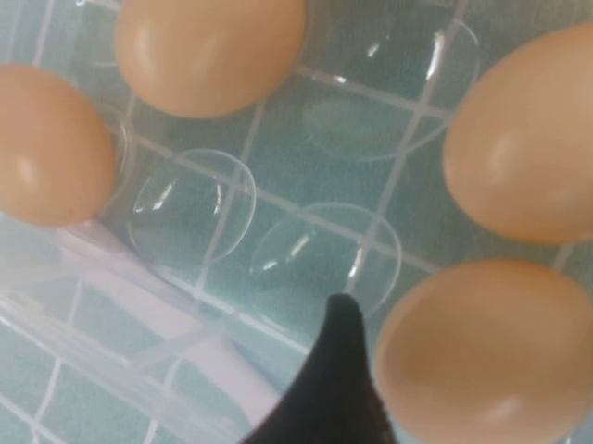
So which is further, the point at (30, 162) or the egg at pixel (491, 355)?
the point at (30, 162)
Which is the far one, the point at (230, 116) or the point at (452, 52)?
the point at (230, 116)
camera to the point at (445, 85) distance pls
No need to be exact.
about 15 cm
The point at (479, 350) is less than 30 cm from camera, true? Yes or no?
yes
